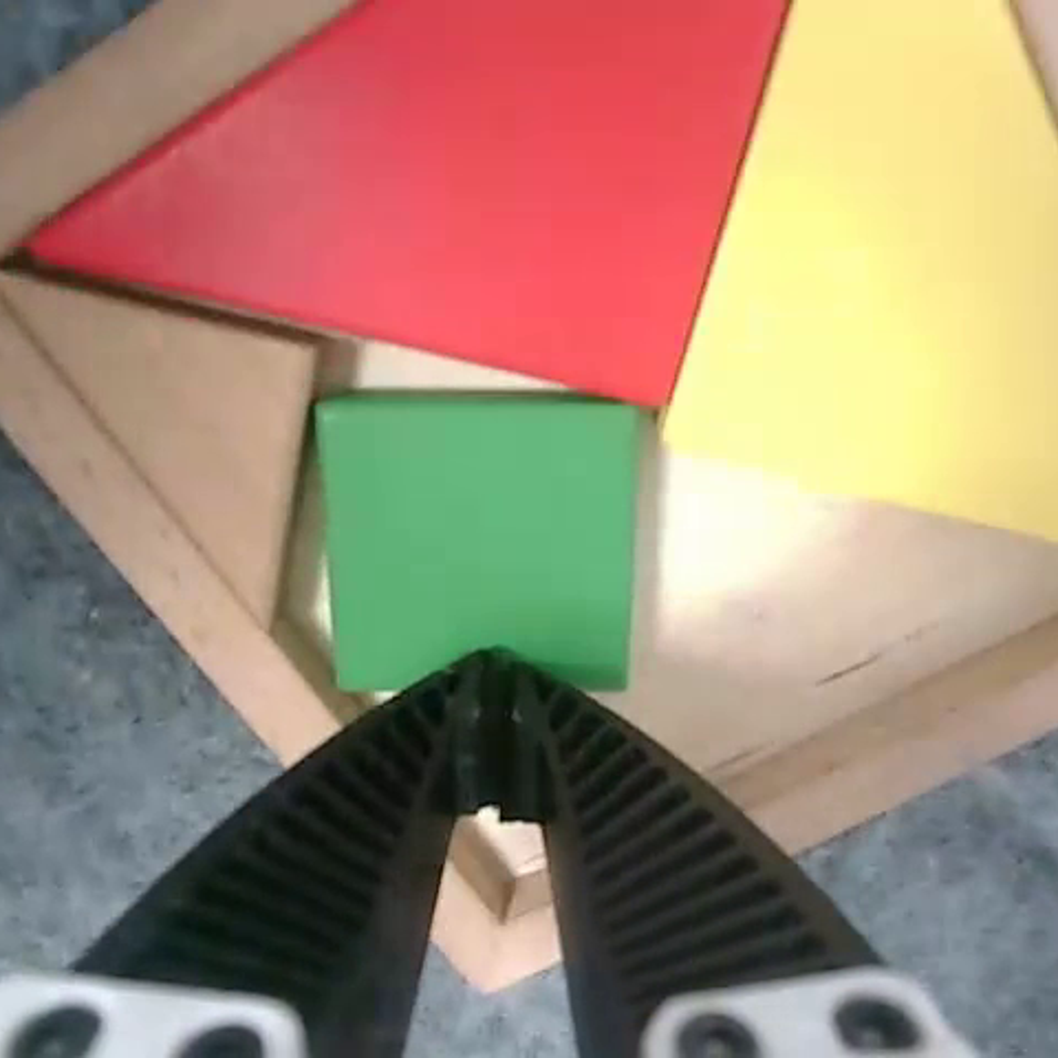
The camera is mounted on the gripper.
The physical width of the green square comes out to 4 centimeters.
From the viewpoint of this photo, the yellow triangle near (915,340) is 11 centimeters away.
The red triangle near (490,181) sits 10 centimeters from the camera.
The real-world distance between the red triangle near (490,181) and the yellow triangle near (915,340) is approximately 5 centimeters.
